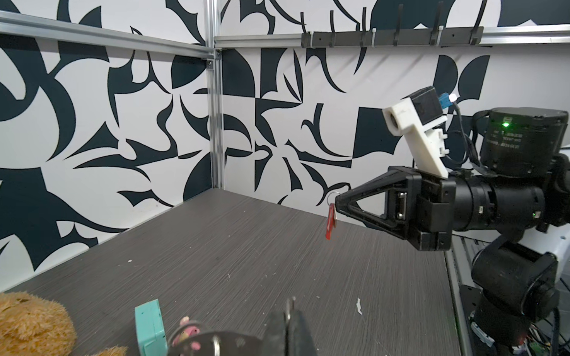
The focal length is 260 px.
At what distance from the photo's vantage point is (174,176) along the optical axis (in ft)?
2.63

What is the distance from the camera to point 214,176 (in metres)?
0.95

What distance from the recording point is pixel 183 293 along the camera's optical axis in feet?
1.51

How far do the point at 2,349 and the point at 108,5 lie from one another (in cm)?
59.7

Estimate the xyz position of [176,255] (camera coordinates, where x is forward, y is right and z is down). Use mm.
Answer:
(559, -235, 157)

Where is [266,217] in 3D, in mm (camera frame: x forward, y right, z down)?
(737, -52, 105)

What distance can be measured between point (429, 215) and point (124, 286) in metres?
0.51

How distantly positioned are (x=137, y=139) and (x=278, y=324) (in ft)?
2.35

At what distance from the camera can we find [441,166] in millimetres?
261

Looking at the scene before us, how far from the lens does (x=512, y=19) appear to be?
53.3 cm

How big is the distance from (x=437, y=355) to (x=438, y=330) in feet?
0.15

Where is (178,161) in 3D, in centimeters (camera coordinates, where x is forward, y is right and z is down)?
(80.5, -33.2, -4.7)

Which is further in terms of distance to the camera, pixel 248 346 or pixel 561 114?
pixel 561 114

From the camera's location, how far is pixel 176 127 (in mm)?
782

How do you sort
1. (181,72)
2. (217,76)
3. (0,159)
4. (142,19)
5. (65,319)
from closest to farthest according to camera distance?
(65,319), (0,159), (142,19), (181,72), (217,76)

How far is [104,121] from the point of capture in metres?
0.59

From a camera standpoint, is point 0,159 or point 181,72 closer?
point 0,159

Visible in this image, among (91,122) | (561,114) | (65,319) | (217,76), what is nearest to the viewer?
(561,114)

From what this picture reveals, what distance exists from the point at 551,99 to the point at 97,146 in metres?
0.98

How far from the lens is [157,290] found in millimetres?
464

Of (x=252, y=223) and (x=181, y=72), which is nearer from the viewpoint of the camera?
(x=252, y=223)

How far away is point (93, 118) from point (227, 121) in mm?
404

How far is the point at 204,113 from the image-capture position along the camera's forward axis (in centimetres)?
87.5
